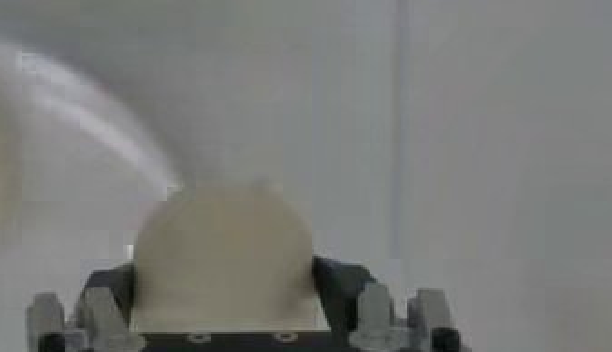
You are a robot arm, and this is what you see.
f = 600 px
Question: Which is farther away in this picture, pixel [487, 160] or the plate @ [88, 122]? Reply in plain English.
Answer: Pixel [487, 160] is further away.

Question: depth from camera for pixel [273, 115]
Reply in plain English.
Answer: Roughly 16.4 in.

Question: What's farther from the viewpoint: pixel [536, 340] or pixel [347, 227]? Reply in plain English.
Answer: The more distant is pixel [536, 340].

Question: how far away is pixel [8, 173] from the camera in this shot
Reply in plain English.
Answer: 12.2 in.

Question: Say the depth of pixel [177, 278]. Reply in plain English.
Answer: 8.8 in, roughly.

